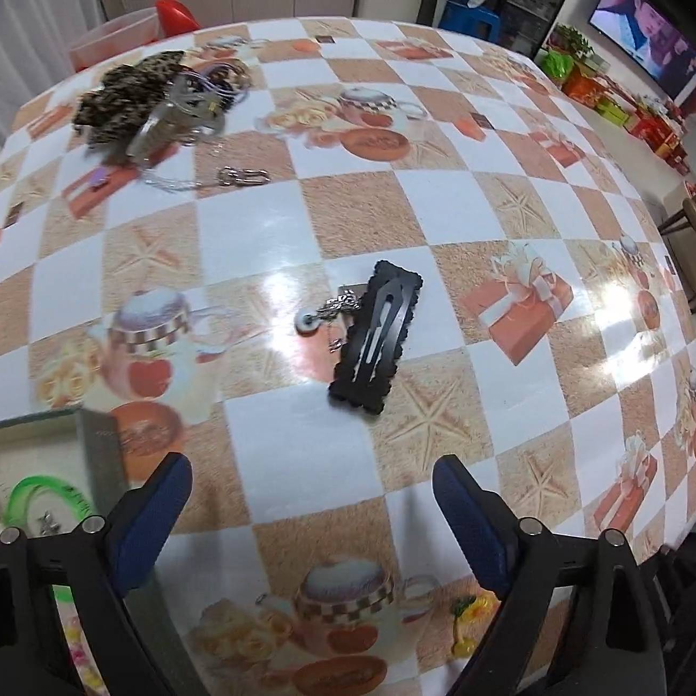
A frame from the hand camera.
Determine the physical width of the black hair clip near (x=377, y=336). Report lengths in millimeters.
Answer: Approximately 28 millimeters
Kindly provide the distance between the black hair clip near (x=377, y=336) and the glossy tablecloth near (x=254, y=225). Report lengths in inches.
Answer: Approximately 4 inches
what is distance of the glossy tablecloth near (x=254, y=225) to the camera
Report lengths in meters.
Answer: Approximately 0.18 meters
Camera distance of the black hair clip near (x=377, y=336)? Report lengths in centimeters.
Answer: Approximately 16 centimeters
